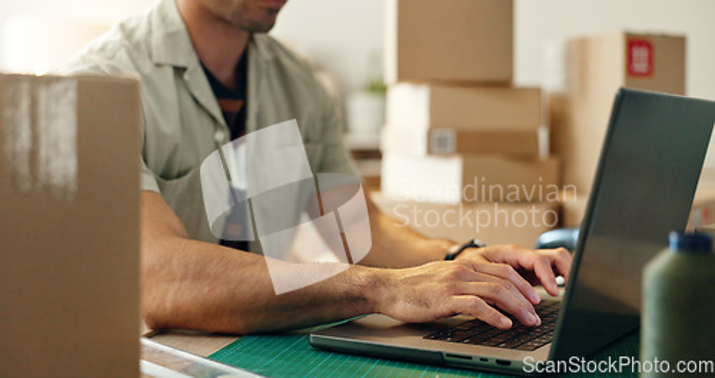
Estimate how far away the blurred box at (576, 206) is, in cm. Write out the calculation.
Endpoints: (574, 190), (574, 227)
Physical size ≈ 9.7 cm
Size in pixels = 227 − 190 = 37 px
Focal length ≈ 730 px
Distance from the camera = focal length × physical size / size in pixels = 730 × 9.7 / 37 = 191.4 cm
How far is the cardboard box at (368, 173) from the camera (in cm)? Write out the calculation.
Endpoints: (370, 159), (370, 191)
Physical size ≈ 14.3 cm
Size in pixels = 191 − 159 = 32 px
Distance from the camera = focal length × physical size / size in pixels = 730 × 14.3 / 32 = 326.2 cm
